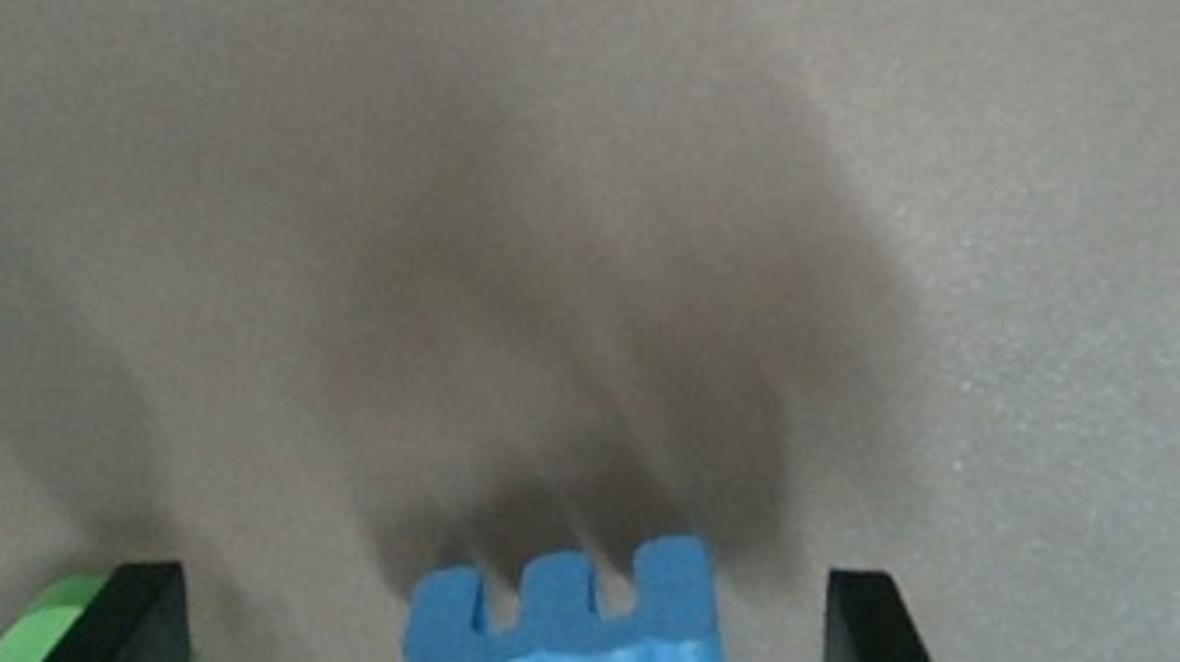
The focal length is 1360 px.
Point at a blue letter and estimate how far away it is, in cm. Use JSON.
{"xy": [561, 635], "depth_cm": 14.7}
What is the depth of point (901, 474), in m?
0.17
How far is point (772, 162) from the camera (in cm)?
15.9
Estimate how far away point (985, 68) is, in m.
0.16
